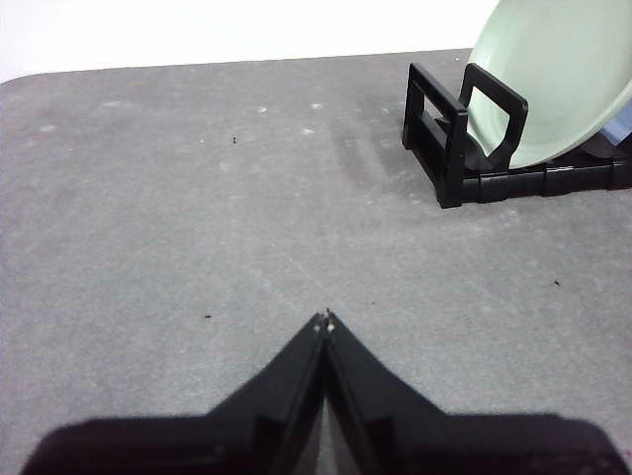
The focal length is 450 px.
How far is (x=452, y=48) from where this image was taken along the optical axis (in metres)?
0.71

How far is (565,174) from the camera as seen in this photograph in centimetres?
35.3

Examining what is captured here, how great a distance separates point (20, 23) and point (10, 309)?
1.754 feet

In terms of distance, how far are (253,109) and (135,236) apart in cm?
25.2

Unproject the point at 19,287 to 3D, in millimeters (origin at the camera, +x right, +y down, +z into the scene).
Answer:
(-192, 32, 298)

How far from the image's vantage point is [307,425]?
9.7 centimetres

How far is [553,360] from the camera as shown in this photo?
23.6 centimetres

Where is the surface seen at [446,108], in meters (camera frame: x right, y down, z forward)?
(0.094, -0.094, 0.326)

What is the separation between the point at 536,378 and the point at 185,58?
64.3cm

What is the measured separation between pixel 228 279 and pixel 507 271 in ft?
0.59

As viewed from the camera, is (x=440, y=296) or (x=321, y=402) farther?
(x=440, y=296)

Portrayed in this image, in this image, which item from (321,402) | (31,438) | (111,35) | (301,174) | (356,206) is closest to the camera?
(321,402)

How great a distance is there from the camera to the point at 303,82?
604 millimetres

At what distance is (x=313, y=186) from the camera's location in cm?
38.7

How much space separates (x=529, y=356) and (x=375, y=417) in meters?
0.20

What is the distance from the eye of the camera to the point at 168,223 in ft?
1.15

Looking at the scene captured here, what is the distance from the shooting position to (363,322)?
26.3cm

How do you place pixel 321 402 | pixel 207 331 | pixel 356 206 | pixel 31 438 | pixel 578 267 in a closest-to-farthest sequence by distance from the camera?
pixel 321 402, pixel 31 438, pixel 207 331, pixel 578 267, pixel 356 206

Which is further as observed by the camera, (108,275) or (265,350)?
(108,275)

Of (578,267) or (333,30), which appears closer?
(578,267)

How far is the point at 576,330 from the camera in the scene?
251mm

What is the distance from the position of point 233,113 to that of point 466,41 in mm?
414

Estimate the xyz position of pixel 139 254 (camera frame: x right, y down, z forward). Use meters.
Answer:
(-0.123, 0.012, 0.320)
